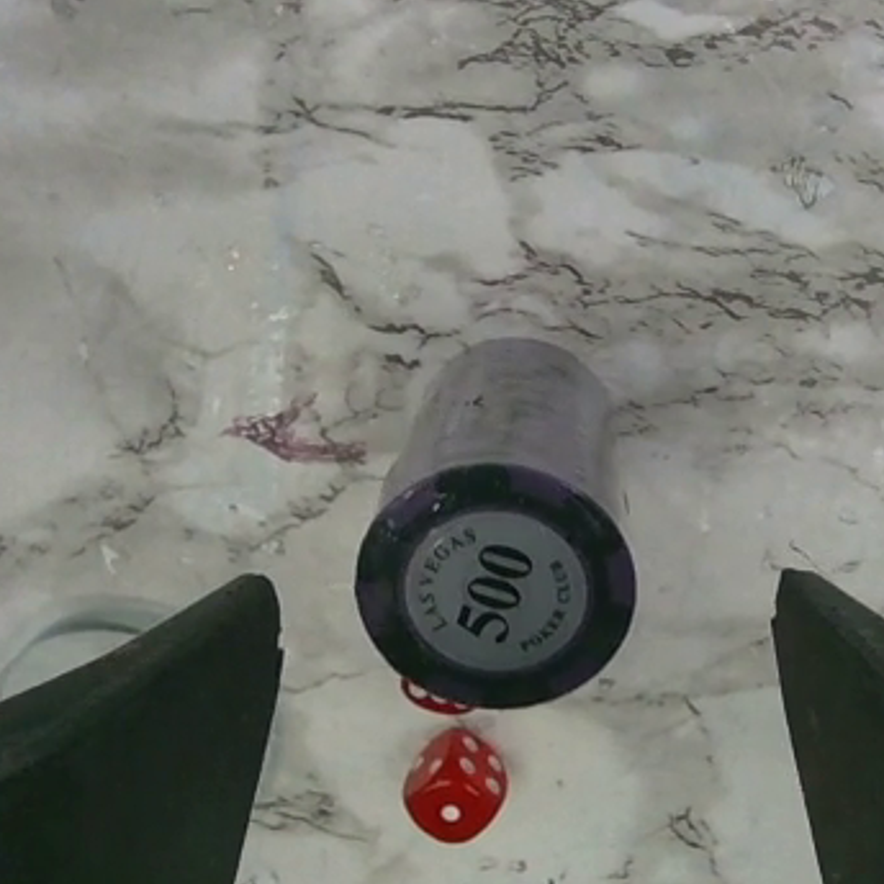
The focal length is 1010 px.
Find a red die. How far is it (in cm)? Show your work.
Location: (458, 777)
Opposite edges: (427, 830), (485, 742)
Span in the image = sqrt((485 - 427)**2 + (830 - 742)**2) = 105 px
Real span ~ 2.3 cm
Depth = focal length * real span / span in the image = 1010 * 2.3 / 105 = 22.1 cm
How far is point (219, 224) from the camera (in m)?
0.190
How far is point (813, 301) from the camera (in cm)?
19.5
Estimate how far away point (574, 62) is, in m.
0.179
